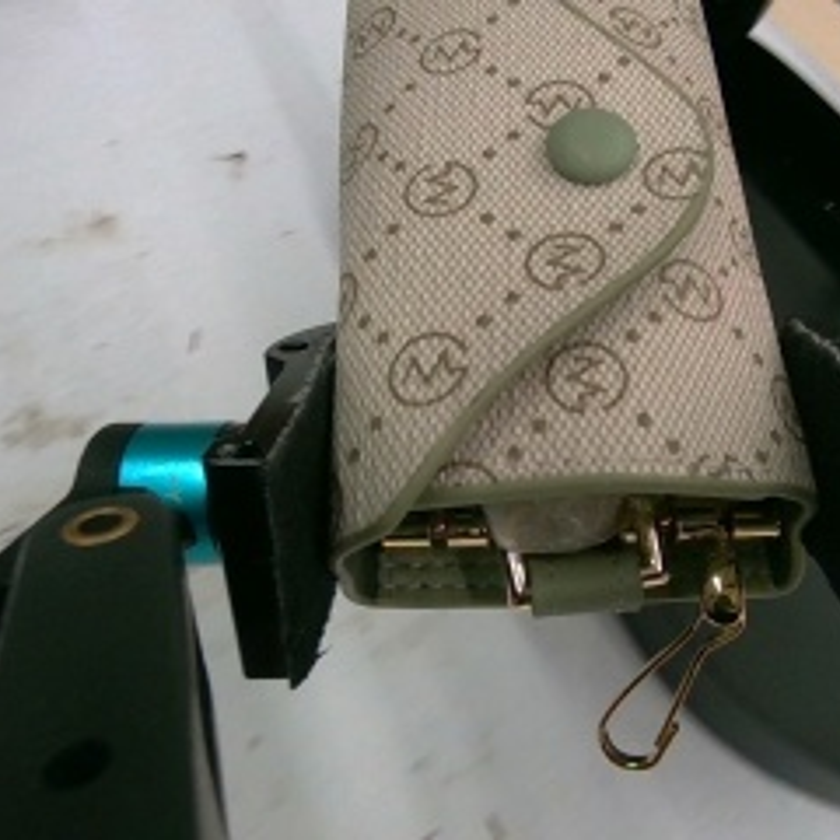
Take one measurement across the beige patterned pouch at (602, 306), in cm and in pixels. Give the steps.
Actual size ~ 5.3 cm
Edge pixels: (341, 306), (764, 306)
Apparent size = 764 - 341 = 423 px
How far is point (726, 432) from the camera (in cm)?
8.7
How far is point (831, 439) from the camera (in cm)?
9.1
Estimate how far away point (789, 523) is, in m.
0.092
